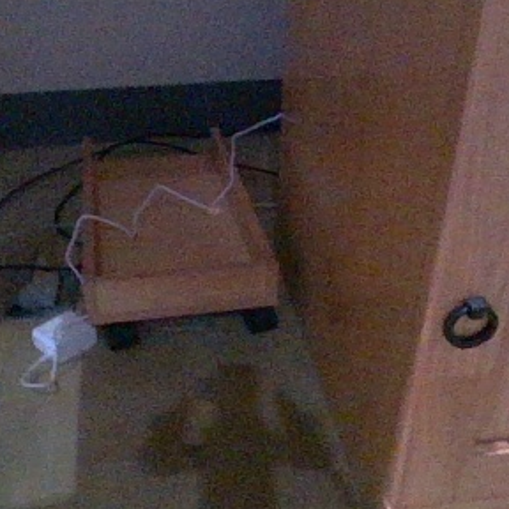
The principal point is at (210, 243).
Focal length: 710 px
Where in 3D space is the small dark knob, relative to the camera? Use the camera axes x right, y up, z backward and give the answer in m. 0.187, -0.044, -0.494
